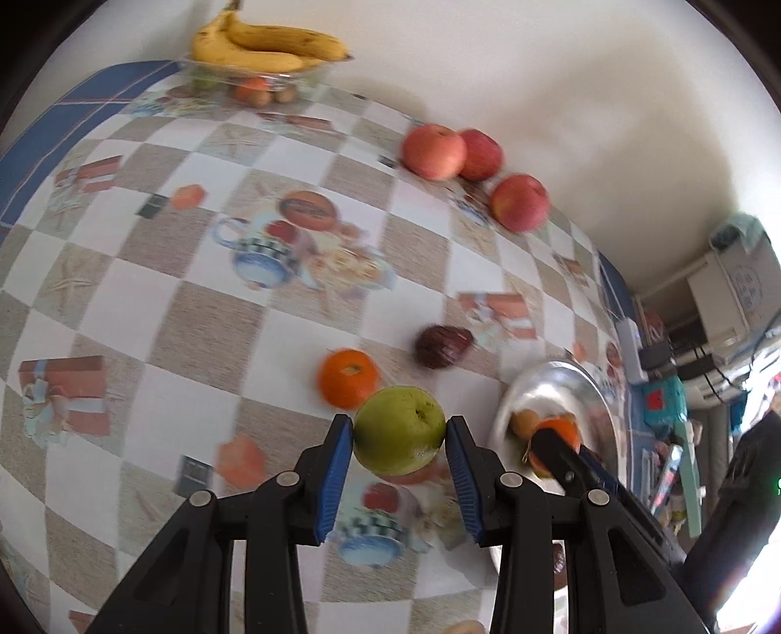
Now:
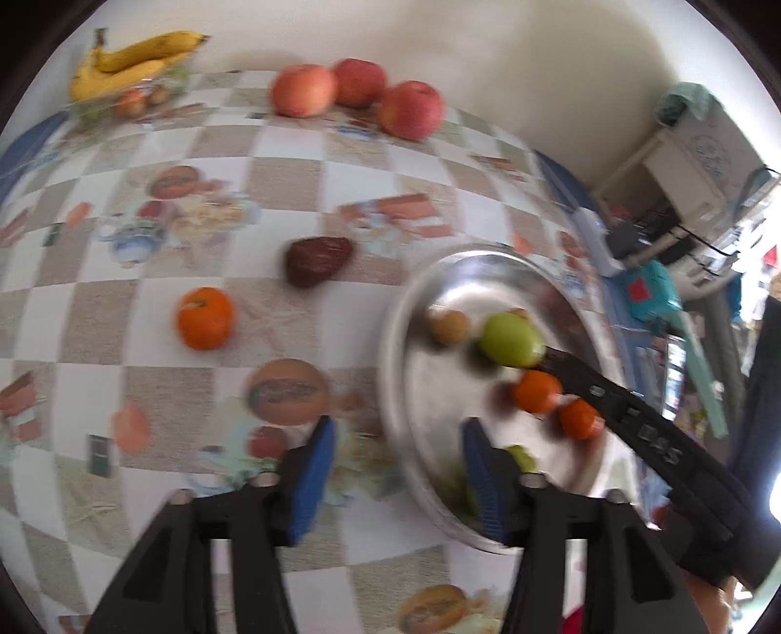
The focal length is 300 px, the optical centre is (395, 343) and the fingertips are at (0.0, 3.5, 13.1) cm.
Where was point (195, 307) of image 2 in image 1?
[354, 373]
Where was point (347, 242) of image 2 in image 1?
[469, 335]
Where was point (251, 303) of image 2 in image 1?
[382, 369]
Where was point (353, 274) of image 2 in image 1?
[464, 362]
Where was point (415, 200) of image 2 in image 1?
[515, 300]
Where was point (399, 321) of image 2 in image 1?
[506, 418]
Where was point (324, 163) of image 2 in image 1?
[450, 242]
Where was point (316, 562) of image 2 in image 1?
[391, 595]
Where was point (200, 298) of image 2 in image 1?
[356, 364]
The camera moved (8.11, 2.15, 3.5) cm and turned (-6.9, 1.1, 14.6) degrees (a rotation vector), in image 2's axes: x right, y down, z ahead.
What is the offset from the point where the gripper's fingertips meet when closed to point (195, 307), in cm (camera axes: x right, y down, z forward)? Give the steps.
In image 1: (354, 373)
Lens distortion: too large to triangulate
Estimated depth ≈ 13.3 cm
Right of the camera ≈ -10.6 cm
Down from the camera ≈ -1.9 cm
From the fingertips = (right, down, depth) − fingertips = (-10.6, -1.9, 13.3) − (0.0, 3.5, 13.1) = (-10.6, -5.4, 0.2) cm
Between the fingers? no
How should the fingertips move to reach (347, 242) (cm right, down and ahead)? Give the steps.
In image 1: (469, 335)
Lens distortion: small
Corrected for the turn = (469, 335) rotated by (6.9, -1.1, -14.6) degrees = (455, 281)
Parallax in x = 455 − 347 = 108 px
Pixels from centre = 455 − 395 = 60 px
Depth = (focal length × move right − pixels from centre × move ahead) / parallax = (300 × 8.11 − 60 × 3.5) / 108 = (2433 − 210) / 108 = 2223 / 108 = 20.6 cm
Right of the camera ≈ -3.5 cm
Down from the camera ≈ -7.3 cm
From the fingertips = (right, down, depth) − fingertips = (-3.5, -7.3, 20.6) − (0.0, 3.5, 13.1) = (-3.5, -10.8, 7.5) cm
Between the fingers? no
